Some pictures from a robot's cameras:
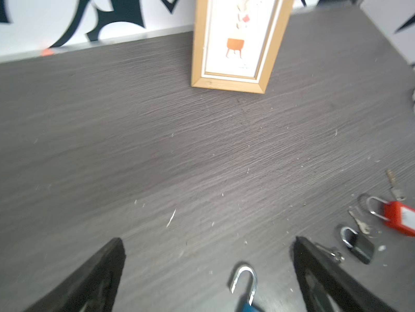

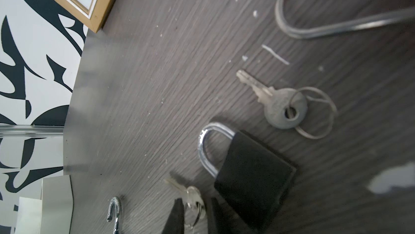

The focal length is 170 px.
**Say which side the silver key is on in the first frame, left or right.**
right

